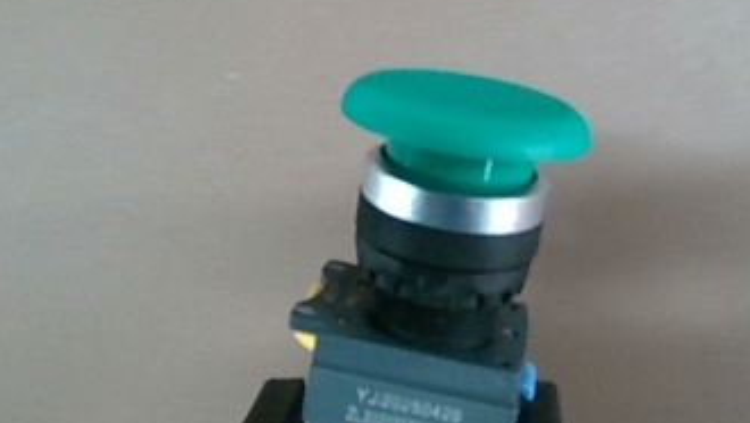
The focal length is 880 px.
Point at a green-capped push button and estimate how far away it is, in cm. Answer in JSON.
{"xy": [462, 133], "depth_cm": 13.2}
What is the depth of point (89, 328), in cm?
33.2
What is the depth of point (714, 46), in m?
0.272
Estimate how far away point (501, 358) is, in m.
0.135
